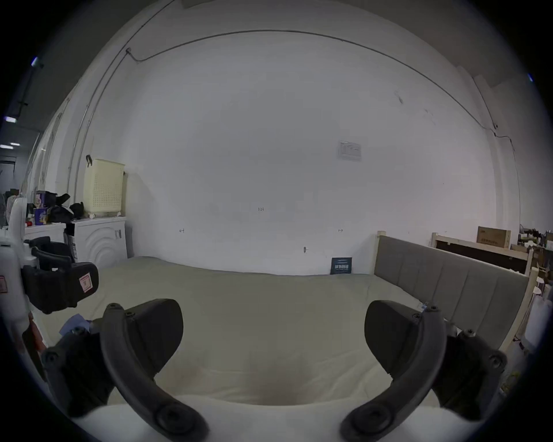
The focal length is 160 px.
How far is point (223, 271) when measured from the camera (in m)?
1.133

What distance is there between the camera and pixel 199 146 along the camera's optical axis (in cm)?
115.6

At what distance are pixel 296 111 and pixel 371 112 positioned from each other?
2.346 ft

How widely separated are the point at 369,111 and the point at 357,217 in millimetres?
1005

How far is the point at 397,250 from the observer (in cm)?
87.7

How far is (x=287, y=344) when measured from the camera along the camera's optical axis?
0.459 metres

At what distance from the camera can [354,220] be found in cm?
118.6

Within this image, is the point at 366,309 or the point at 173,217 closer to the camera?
the point at 366,309

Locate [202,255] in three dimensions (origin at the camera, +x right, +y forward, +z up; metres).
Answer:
(-0.589, 1.194, -0.274)

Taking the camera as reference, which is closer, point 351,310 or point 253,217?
point 351,310

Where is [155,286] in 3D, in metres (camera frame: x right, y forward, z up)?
(-0.680, 0.711, -0.367)

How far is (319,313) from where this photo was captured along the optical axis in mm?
655

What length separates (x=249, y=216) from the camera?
1185 mm

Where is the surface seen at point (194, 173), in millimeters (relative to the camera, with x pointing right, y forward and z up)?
(-656, 1167, 383)

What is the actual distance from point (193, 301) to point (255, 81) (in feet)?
5.712

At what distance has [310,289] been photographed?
3.007 feet

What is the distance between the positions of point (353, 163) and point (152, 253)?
1.904 meters

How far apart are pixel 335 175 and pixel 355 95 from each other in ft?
2.860

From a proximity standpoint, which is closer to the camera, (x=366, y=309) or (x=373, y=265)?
(x=366, y=309)

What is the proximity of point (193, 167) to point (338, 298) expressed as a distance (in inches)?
53.80

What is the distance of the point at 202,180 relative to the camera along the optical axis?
117.0cm
